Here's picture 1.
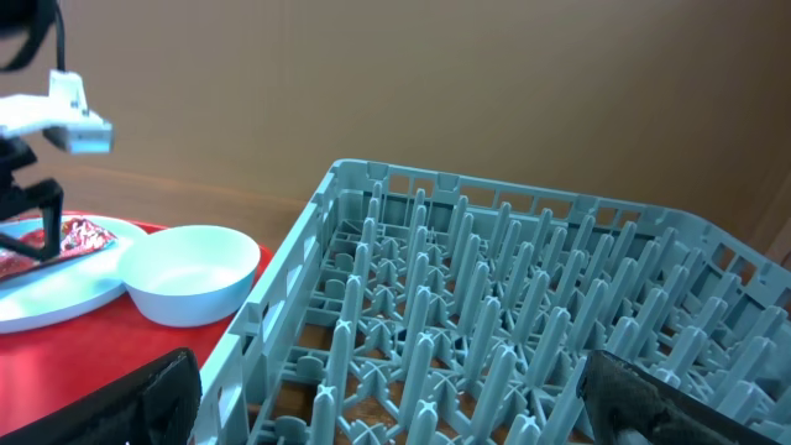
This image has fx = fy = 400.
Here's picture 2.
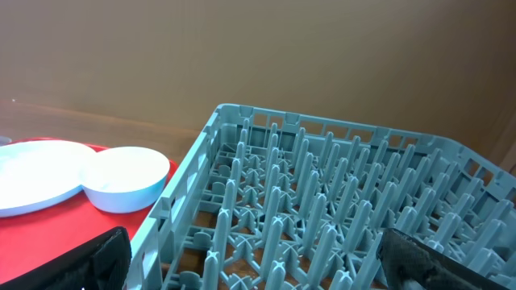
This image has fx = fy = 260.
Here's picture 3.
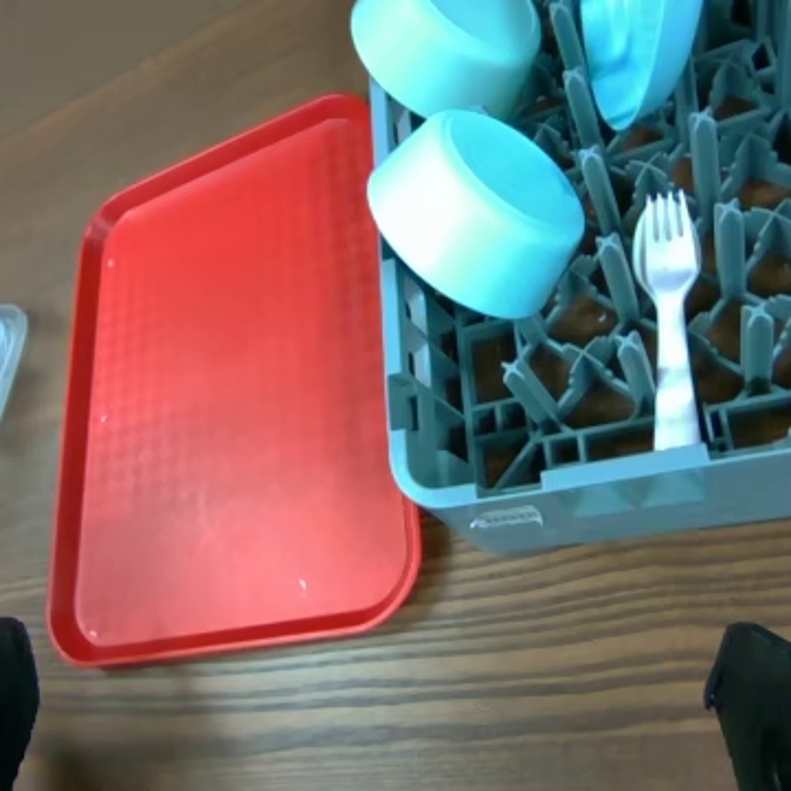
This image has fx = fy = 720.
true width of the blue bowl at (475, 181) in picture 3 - 103 mm
